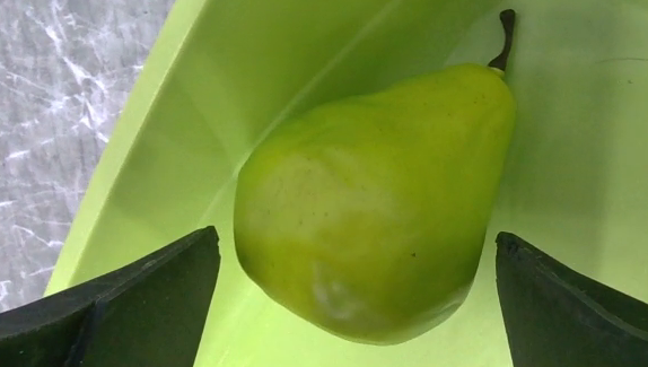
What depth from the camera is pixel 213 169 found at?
0.506 feet

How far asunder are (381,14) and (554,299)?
0.094 meters

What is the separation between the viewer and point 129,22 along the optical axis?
0.806 ft

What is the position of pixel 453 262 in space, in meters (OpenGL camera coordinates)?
(0.034, -0.020, -0.124)

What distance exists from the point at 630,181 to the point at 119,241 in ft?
0.495

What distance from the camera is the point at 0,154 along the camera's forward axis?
1.070ft

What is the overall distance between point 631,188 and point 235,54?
11.6 cm

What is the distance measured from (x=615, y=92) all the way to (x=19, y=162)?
32.5 centimetres

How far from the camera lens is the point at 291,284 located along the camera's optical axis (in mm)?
128

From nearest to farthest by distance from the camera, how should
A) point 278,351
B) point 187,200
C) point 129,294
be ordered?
point 129,294 → point 187,200 → point 278,351

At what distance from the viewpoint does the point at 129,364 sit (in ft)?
0.327

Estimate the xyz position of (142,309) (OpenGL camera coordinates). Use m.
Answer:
(-0.037, -0.026, -0.105)

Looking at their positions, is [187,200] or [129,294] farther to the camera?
[187,200]

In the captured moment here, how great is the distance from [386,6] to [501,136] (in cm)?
5.1

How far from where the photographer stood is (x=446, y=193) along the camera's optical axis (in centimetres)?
12.2

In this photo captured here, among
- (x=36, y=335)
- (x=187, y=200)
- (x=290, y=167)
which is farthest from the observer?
(x=187, y=200)

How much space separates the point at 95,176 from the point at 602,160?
14.3 cm

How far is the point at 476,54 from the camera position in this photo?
0.151 meters

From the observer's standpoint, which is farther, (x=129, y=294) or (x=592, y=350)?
(x=129, y=294)

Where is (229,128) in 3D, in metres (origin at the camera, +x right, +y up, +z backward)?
(-0.027, 0.016, -0.145)

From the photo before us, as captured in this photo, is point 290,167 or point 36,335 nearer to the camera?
point 36,335

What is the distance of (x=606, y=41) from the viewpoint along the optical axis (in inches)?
5.11

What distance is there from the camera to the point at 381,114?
129 millimetres
